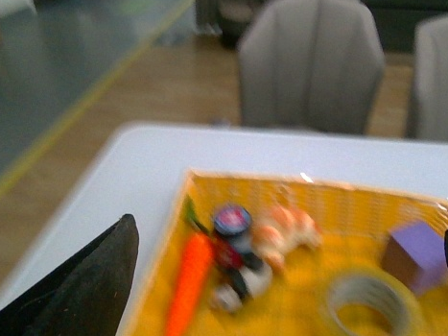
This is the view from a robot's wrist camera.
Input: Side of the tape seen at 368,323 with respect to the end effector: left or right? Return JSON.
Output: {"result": "right"}
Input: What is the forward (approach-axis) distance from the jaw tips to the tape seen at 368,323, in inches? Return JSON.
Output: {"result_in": 7.2}
